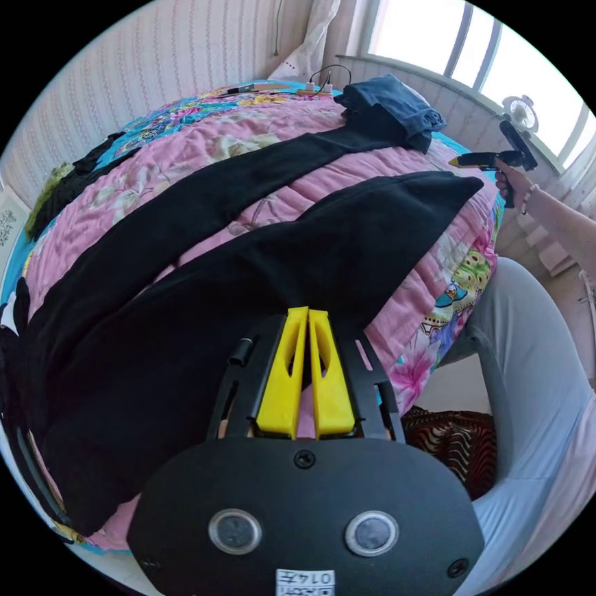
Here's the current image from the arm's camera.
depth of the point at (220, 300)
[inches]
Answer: About 7.7 in.
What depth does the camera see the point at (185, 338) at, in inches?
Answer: About 6.9 in.
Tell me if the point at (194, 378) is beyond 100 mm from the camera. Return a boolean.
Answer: True
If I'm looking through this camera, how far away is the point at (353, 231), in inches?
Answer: About 9.8 in.
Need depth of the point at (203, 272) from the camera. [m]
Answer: About 0.201 m.
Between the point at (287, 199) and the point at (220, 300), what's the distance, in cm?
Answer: About 19.8 cm.
